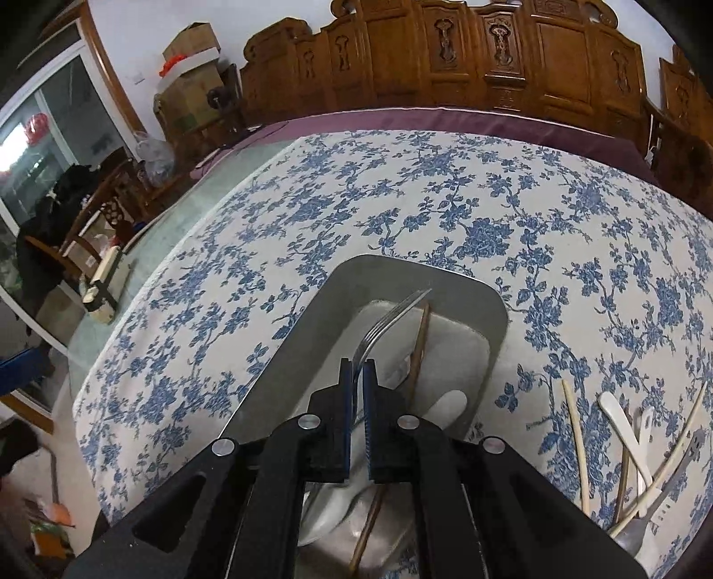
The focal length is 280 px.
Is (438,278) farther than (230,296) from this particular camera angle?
No

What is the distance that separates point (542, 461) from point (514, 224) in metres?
0.227

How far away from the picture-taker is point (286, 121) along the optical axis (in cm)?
126.3

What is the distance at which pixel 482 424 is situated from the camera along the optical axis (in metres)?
0.154

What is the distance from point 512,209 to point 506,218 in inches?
0.71

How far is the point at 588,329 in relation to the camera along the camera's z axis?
16.2 cm

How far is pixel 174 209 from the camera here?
58.5 cm

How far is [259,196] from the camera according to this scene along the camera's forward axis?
437mm

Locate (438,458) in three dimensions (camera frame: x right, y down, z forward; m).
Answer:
(0.022, 0.041, 0.061)

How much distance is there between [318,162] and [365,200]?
0.193m

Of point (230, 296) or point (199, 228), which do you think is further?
point (199, 228)

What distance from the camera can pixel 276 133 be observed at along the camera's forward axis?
1135 millimetres

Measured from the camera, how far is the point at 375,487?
0.479ft

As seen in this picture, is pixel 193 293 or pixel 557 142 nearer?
pixel 193 293

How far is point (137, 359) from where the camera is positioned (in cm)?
28.0

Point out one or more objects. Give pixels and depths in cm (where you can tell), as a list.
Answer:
- fork (383,323)
- white spoon (448,403): 15.0 cm

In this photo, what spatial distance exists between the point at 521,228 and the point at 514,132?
639 millimetres

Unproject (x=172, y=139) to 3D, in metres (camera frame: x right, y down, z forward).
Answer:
(-1.178, -1.042, 1.247)
